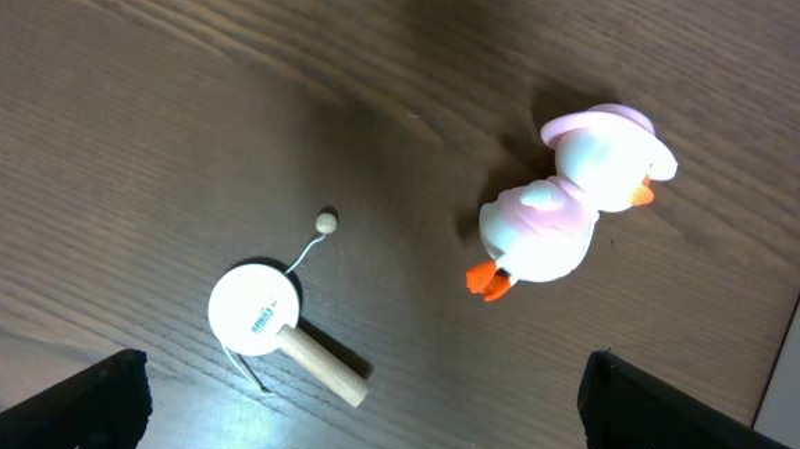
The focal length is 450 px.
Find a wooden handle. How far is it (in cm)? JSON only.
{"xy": [304, 349], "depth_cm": 24.8}
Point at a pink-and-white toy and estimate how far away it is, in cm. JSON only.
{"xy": [539, 221], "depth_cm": 22.1}
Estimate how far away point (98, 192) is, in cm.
25.7
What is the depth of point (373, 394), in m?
0.263
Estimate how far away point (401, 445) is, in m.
0.263
